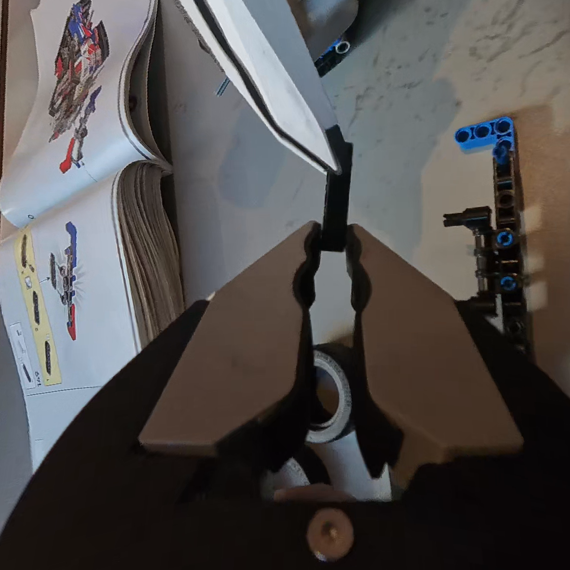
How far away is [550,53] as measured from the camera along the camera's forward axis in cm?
13.8

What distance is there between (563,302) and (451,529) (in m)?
0.123

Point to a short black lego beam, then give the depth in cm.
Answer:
[337, 197], 13.2 cm

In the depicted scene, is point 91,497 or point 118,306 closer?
point 91,497

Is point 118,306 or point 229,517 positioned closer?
point 229,517

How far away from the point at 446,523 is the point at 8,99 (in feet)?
1.950

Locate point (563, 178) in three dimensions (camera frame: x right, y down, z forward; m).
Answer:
(0.109, -0.042, 0.136)

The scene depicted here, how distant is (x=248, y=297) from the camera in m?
0.098

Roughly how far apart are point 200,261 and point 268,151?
3.36 inches

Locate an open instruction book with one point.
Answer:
(83, 111)

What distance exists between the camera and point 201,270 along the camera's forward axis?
0.865ft

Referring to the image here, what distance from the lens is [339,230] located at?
0.135 m

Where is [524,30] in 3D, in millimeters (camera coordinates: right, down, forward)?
(100, -108, 144)

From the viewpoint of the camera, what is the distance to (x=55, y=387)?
329mm

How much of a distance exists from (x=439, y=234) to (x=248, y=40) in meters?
0.109

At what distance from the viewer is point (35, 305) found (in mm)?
333

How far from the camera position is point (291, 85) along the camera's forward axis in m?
0.111

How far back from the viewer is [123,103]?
267mm
